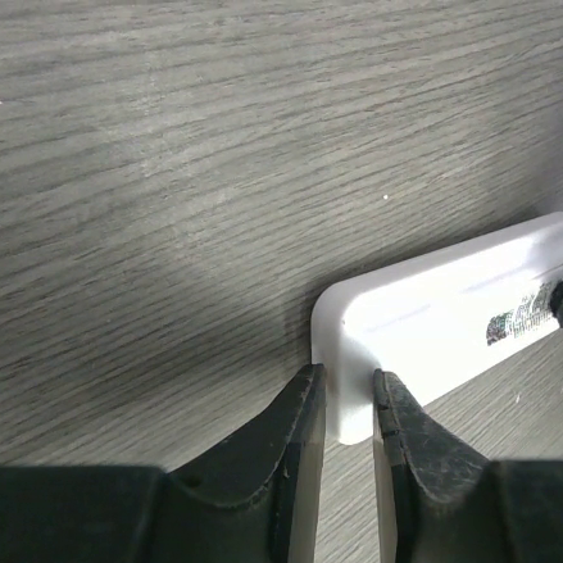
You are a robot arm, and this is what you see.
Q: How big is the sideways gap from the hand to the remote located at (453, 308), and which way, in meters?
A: 0.032 meters right
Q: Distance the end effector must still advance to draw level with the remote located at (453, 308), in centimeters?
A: 2.4 centimeters
